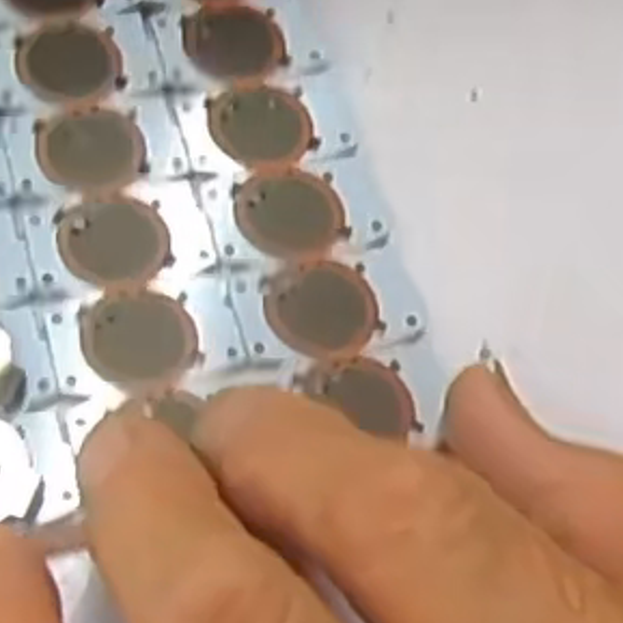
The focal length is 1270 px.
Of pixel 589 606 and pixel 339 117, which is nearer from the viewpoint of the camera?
pixel 589 606

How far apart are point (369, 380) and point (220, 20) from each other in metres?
0.07

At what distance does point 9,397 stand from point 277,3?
0.09m

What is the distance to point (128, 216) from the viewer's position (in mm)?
208

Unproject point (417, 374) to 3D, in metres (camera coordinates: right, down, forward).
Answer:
(0.016, 0.010, 0.204)

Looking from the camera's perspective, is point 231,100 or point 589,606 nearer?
point 589,606

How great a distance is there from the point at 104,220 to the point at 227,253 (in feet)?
0.07

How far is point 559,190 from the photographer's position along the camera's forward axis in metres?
0.23

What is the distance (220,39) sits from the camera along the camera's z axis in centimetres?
22.9

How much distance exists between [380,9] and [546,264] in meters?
0.06

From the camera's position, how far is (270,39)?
0.757ft

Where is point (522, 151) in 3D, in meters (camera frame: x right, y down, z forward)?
(0.037, -0.028, 0.234)

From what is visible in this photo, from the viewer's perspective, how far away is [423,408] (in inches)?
7.95

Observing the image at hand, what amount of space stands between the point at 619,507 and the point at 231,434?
0.175 ft

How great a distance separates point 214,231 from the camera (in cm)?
21.0

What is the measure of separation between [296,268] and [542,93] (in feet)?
0.21

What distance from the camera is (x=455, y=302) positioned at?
0.696 feet

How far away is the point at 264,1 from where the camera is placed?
235 mm

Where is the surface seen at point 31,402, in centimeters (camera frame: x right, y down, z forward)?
(-4.2, 1.4, 18.9)

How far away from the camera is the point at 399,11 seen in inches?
9.73
